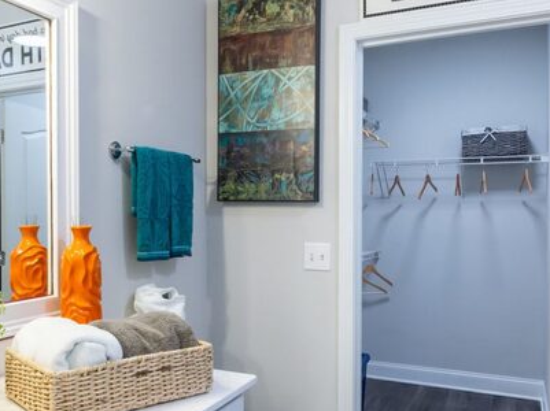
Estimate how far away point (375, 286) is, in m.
4.104
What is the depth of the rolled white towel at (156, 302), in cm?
188.9
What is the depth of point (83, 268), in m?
1.566
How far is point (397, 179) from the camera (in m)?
4.008
